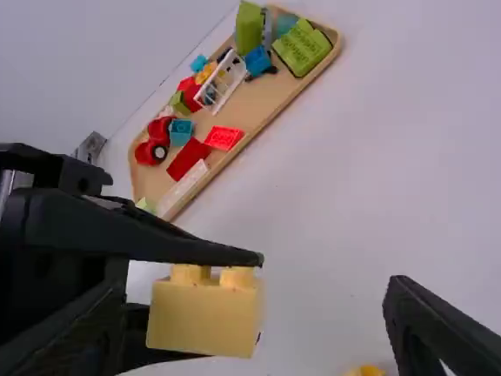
Along the gripper's pointing direction, the bright red plastic block located at (223, 138) lies ahead of the fingertips by 0.366 meters.
Measured at the fingertips, my distance to the yellow block located at (202, 312) is 0.021 meters.
In this image, the bright red plastic block located at (223, 138) sits on the gripper's left.
